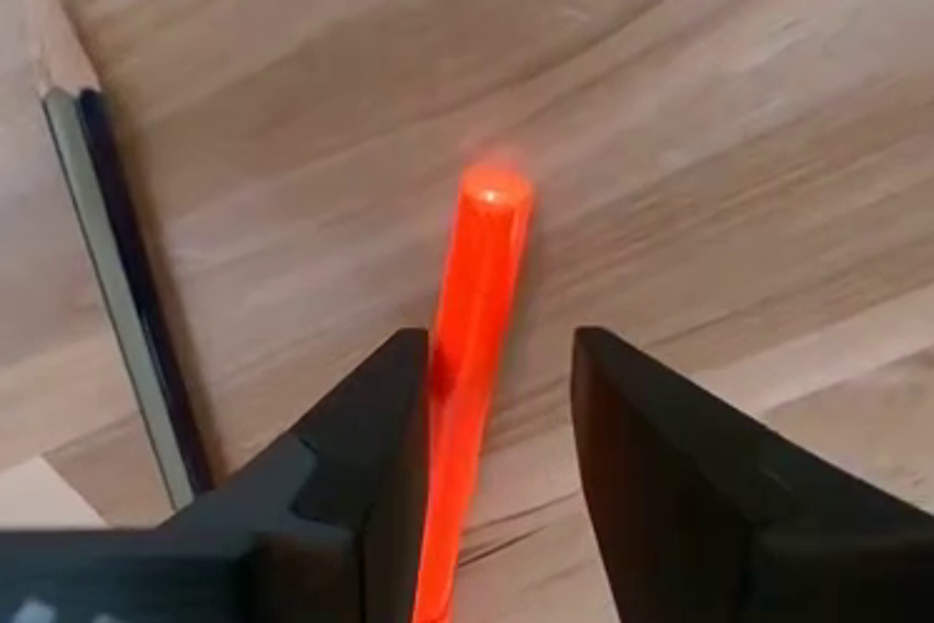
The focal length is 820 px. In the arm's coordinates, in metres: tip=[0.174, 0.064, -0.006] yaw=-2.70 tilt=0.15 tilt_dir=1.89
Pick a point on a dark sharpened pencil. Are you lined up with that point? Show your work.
Dark sharpened pencil: pixel (71, 83)
Spot straight below the gripper: (510, 341)
Offset right in the image ~ -0.054 m
Offset up in the image ~ 0.036 m
Image right, in the arm's axes = (cos(yaw), sin(yaw)) = (cos(-2.70), sin(-2.70)) = (-0.904, -0.427)
Image up, in the arm's axes = (-sin(yaw), cos(yaw)) = (0.427, -0.904)
Move = offset right * image right + offset up * image up = -0.054 * (-0.904, -0.427) + 0.036 * (0.427, -0.904) = (0.064, -0.009) m
Goal = tip + move = (0.174, 0.064) + (0.064, -0.009) = (0.238, 0.055) m
Distance to move = sqrt(0.064**2 + (-0.009)**2) = 0.065 m
Lined up (within 0.02 m)? 0.065 >= 0.02, so no
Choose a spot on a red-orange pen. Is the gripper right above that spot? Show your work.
Red-orange pen: pixel (499, 193)
Spot straight below the gripper: (510, 341)
Offset right in the image ~ -0.002 m
Offset up in the image ~ 0.022 m
Image right, in the arm's axes = (cos(yaw), sin(yaw)) = (cos(-2.70), sin(-2.70)) = (-0.904, -0.427)
Image up, in the arm's axes = (-sin(yaw), cos(yaw)) = (0.427, -0.904)
Move = offset right * image right + offset up * image up = -0.002 * (-0.904, -0.427) + 0.022 * (0.427, -0.904) = (0.011, -0.019) m
Goal = tip + move = (0.174, 0.064) + (0.011, -0.019) = (0.185, 0.045) m
Distance to move = sqrt(0.011**2 + (-0.019)**2) = 0.022 m
Lined up (within 0.02 m)? 0.022 >= 0.02, so no
